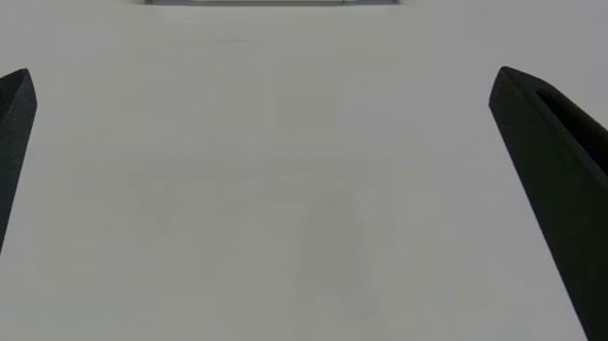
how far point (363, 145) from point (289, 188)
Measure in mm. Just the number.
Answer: 43
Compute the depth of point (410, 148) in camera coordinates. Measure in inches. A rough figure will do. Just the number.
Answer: 11
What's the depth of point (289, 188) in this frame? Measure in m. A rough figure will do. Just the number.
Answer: 0.24
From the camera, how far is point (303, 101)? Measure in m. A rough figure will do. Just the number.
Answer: 0.28
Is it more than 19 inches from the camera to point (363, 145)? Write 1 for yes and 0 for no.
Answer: 0
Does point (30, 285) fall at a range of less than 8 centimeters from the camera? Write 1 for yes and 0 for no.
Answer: 0
